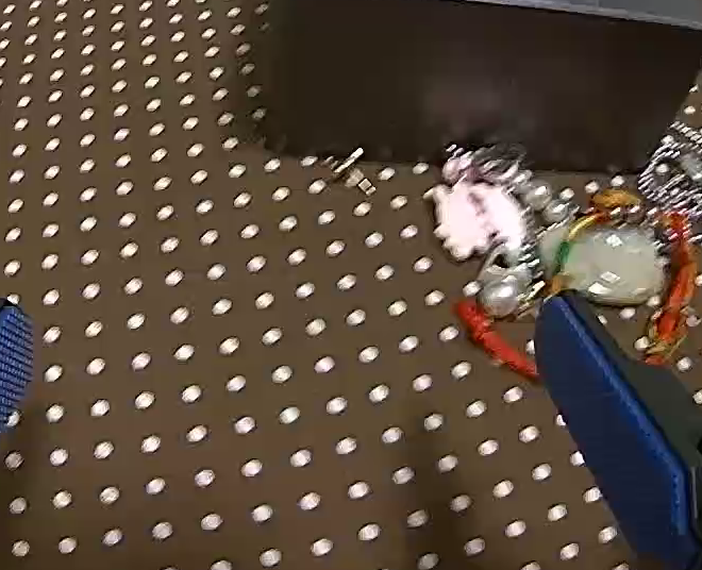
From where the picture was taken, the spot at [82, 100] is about 0.210 metres away.
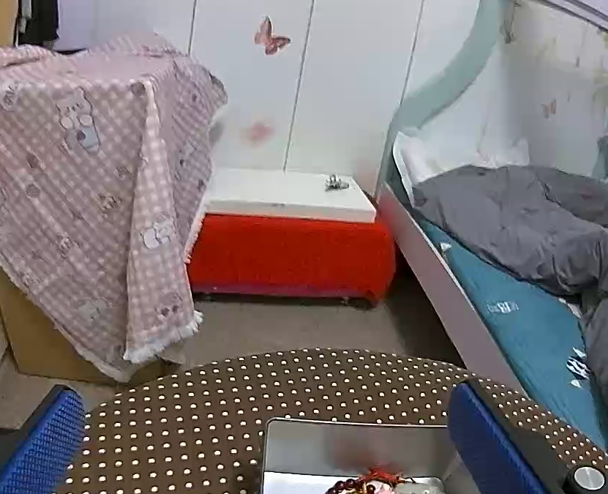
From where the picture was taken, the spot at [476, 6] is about 1.456 metres away.
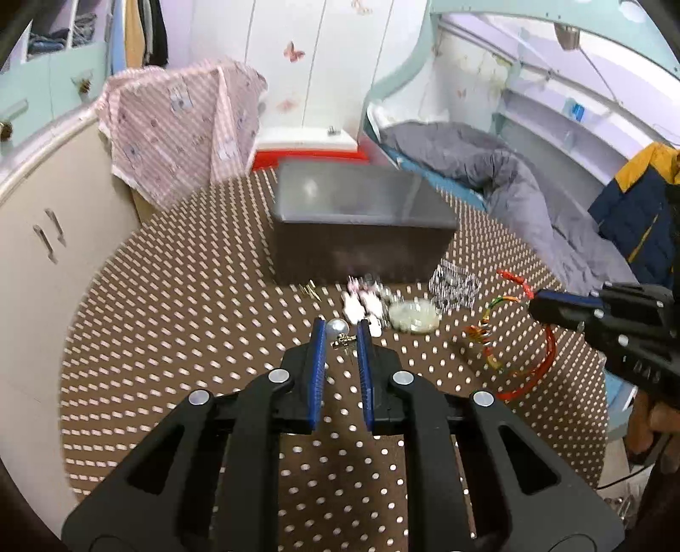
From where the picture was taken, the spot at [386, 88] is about 1.385 metres away.
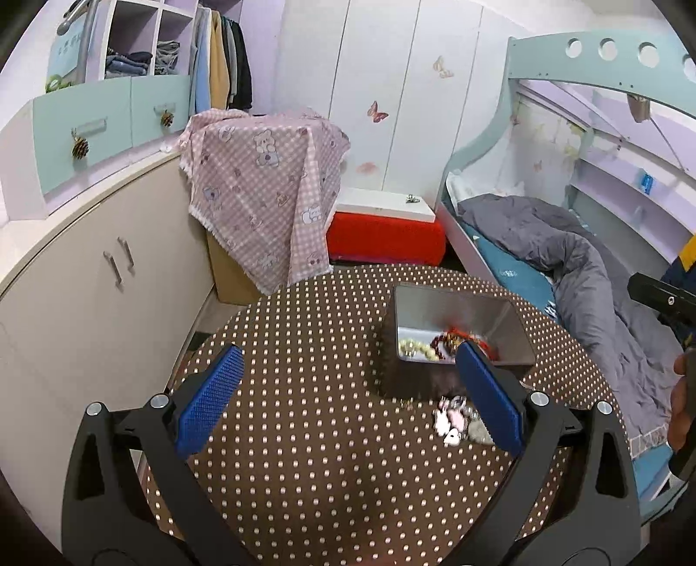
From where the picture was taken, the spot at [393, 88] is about 1.275 metres away.
